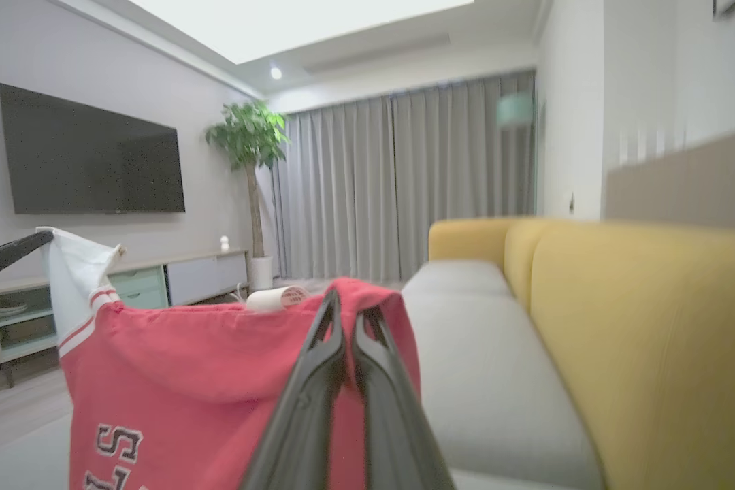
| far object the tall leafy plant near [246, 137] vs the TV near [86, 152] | The tall leafy plant. |
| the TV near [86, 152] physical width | 0.71 meters. |
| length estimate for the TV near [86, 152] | 1.18 meters. |
